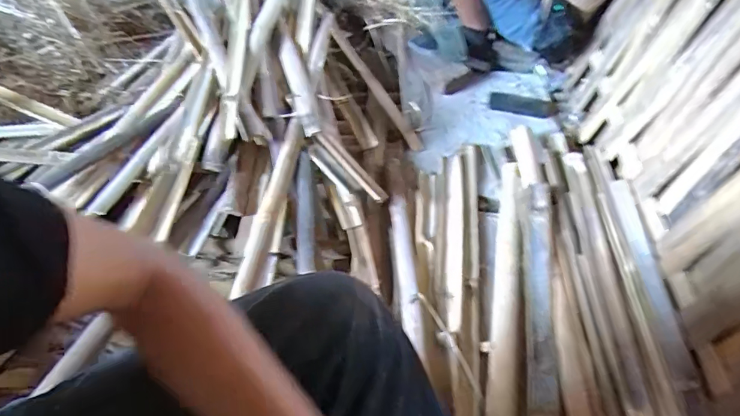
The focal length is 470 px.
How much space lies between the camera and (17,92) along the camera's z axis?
123.5cm

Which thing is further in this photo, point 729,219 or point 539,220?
point 539,220

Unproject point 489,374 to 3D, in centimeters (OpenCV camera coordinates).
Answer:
(21.2, 29.6, 83.4)

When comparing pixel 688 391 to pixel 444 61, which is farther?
pixel 444 61

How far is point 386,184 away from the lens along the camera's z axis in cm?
113.4

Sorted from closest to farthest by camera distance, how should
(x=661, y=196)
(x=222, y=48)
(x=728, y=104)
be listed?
1. (x=728, y=104)
2. (x=661, y=196)
3. (x=222, y=48)

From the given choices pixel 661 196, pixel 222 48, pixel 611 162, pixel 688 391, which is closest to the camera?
pixel 688 391

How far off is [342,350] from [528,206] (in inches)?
28.27

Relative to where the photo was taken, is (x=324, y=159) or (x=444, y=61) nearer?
(x=324, y=159)

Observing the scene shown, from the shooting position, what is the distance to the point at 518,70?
1529mm

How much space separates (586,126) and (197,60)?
1.05 m

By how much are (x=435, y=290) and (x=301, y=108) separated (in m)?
0.50

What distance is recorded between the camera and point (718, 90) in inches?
34.49

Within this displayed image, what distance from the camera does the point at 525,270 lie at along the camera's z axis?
0.95 metres

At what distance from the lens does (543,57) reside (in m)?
1.48

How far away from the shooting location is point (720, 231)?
2.596ft

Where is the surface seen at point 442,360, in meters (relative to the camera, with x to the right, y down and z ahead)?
(0.130, 0.272, 0.839)

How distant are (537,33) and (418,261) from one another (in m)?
0.83

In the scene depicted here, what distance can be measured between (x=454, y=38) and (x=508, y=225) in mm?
652

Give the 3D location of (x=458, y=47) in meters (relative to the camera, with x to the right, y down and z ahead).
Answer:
(0.265, -0.480, 1.410)

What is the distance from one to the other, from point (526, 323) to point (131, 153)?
35.31 inches

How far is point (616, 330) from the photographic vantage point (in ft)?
2.73

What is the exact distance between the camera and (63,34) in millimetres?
1401
